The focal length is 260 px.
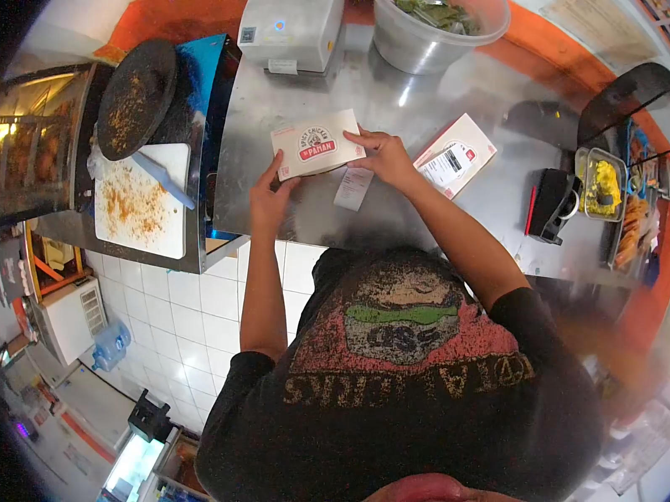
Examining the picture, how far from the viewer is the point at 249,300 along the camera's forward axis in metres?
0.456

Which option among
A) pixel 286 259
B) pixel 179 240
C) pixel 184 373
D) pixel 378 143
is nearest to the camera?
pixel 378 143

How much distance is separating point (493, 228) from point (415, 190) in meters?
1.841

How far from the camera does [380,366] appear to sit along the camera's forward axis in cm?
21.1

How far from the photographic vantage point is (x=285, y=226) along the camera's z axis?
1.892 ft

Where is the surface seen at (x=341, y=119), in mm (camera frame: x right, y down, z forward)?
(9, -254, 453)

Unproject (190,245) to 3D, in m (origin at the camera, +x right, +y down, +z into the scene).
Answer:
(-0.385, -0.013, 0.608)

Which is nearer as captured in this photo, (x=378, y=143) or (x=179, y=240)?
(x=378, y=143)

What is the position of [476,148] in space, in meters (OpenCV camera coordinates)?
(0.290, -0.214, 0.446)

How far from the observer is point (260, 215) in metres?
0.463

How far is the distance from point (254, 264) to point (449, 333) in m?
0.361

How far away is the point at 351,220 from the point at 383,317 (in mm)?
331

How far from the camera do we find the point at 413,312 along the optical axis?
26.2cm

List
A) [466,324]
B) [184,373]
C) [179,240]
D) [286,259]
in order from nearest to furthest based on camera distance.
[466,324]
[179,240]
[286,259]
[184,373]

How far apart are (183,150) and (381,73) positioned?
567mm

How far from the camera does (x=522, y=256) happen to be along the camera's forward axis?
56.6 centimetres

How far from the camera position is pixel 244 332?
0.433 meters

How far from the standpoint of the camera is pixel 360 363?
21.8 cm

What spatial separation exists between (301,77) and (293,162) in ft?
0.822

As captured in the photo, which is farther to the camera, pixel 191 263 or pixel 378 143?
pixel 191 263

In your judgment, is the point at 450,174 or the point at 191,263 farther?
the point at 191,263

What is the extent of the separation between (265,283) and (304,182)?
234mm

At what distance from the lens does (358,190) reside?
539 millimetres
